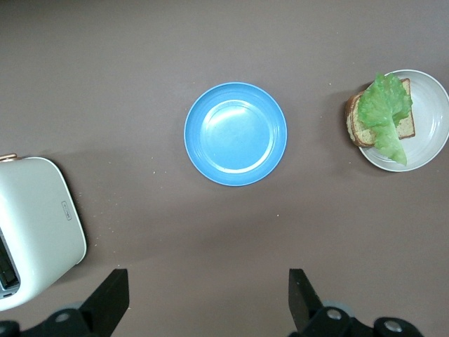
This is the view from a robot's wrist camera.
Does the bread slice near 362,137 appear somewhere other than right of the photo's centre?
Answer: no
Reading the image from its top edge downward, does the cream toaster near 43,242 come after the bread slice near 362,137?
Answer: yes
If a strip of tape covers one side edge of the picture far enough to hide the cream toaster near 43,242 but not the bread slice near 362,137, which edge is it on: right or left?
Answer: left
